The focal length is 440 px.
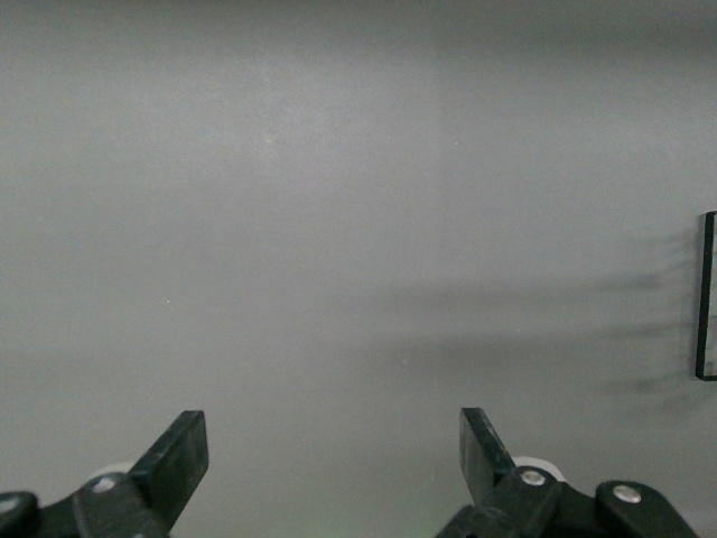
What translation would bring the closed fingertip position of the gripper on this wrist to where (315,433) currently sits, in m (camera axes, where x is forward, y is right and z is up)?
(0.446, -0.055, -0.162)

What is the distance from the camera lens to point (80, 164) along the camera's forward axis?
54.6 centimetres

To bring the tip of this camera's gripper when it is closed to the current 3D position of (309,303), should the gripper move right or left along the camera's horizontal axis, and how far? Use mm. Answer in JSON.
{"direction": "left", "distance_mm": 59}

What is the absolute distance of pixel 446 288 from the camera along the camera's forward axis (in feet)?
1.860

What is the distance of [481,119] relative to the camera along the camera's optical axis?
526 millimetres

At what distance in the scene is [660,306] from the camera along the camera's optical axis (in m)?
0.566

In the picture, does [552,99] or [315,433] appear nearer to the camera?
[552,99]

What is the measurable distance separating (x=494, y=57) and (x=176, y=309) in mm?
512

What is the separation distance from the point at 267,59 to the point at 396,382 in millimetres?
442

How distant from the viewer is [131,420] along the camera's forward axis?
61.2 cm

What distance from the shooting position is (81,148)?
1.778ft

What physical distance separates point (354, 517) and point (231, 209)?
0.475 meters

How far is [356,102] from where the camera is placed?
52.5 cm

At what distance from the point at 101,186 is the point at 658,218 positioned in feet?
2.326

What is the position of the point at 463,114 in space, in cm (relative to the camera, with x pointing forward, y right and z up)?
(52.6, 12.3, 19.3)

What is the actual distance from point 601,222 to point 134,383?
25.97 inches

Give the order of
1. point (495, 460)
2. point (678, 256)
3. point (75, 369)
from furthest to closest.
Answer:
point (75, 369), point (678, 256), point (495, 460)

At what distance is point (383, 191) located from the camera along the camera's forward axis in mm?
545

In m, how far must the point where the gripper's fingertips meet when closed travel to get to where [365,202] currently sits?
0.413

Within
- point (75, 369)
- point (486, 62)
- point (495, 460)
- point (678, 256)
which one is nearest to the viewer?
point (495, 460)

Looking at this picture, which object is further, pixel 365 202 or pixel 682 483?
pixel 682 483

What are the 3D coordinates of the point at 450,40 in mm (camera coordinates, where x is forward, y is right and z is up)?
(510, 105, 275)

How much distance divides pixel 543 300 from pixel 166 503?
21.07 inches

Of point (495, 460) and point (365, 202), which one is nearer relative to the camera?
point (495, 460)

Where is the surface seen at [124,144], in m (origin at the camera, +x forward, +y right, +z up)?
(0.540, -0.297, 0.163)

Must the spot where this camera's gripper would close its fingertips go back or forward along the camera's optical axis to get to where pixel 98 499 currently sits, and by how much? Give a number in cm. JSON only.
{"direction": "back", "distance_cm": 6.4}

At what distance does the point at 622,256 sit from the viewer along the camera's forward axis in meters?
0.555
